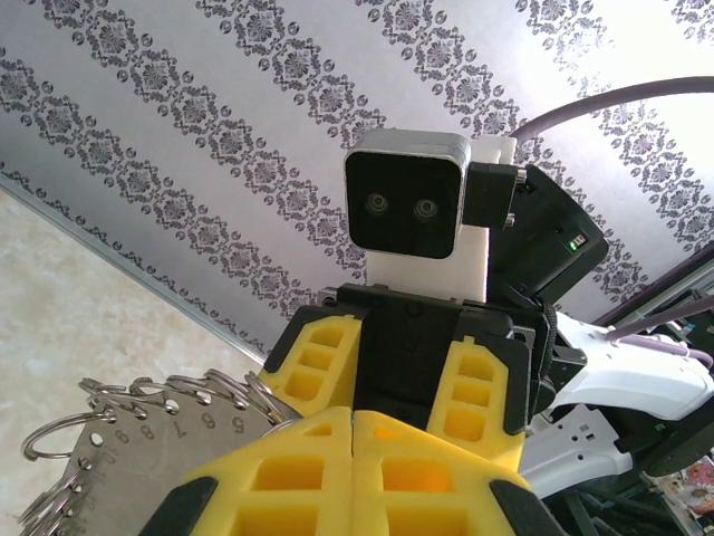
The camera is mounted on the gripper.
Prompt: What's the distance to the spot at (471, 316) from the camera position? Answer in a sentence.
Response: That's 16.2 centimeters.

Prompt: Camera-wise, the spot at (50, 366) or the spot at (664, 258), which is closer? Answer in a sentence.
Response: Pretty sure it's the spot at (50, 366).

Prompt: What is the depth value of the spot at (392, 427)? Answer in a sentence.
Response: It's roughly 8.2 centimeters from the lens.

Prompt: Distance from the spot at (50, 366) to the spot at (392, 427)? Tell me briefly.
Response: Close to 45.0 centimeters.

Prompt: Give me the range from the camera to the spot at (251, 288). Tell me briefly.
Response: Looks like 70.1 centimeters.

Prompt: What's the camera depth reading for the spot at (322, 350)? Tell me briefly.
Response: About 15.0 centimeters from the camera.

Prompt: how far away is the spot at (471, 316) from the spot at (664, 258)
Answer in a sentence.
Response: It's about 72.4 centimeters.

